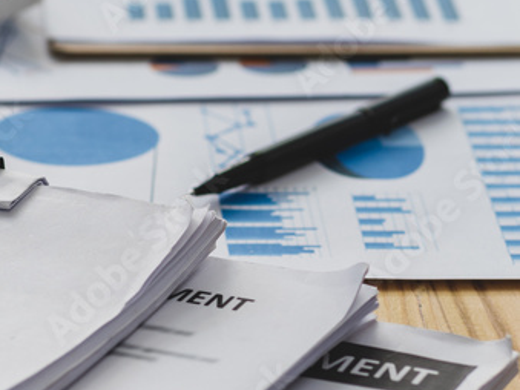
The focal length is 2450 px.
### How wide is the black pen from the gripper's point of view? Tell me briefly.
Width-wise, the black pen comes in at 10 mm.

